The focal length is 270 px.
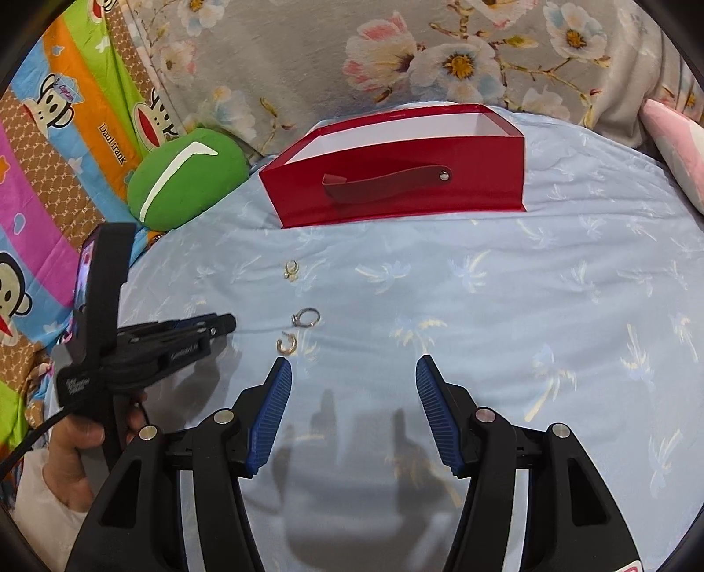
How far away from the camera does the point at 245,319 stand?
0.253 metres

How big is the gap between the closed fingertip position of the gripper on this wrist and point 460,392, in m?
0.055

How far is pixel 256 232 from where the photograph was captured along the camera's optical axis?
1.267 feet

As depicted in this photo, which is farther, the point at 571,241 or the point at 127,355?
the point at 571,241

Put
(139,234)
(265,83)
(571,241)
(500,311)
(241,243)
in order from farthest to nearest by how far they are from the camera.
(139,234)
(265,83)
(241,243)
(571,241)
(500,311)

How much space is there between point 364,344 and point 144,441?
159 mm

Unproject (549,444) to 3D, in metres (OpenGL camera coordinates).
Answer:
(0.059, -0.044, -0.057)

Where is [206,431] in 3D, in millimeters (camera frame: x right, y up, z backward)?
(-44, -41, -66)

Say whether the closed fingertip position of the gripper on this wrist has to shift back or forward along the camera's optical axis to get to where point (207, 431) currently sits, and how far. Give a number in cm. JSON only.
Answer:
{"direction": "back", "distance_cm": 6.3}

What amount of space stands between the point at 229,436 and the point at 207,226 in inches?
21.15

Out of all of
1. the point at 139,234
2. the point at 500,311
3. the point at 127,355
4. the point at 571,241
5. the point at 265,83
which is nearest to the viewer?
the point at 127,355

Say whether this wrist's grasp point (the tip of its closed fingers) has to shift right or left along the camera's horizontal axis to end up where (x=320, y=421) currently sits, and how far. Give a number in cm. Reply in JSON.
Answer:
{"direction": "left", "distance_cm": 2.3}

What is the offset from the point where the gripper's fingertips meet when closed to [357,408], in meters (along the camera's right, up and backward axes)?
(0.001, -0.035, -0.034)

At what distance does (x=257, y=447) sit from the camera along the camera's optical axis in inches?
2.70

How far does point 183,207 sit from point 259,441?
691mm

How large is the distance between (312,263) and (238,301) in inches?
3.55

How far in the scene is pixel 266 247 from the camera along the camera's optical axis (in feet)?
1.127

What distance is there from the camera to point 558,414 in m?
0.118

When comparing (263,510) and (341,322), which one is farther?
(341,322)

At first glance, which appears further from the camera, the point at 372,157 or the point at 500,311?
the point at 372,157

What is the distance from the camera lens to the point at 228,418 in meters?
0.073

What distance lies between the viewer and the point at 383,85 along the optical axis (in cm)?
48.6

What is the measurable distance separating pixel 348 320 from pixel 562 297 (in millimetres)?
179

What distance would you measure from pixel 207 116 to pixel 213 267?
22.45 inches

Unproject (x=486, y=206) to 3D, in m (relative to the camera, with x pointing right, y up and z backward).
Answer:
(0.155, 0.105, -0.280)

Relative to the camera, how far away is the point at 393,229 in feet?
0.934

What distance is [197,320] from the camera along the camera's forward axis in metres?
0.218
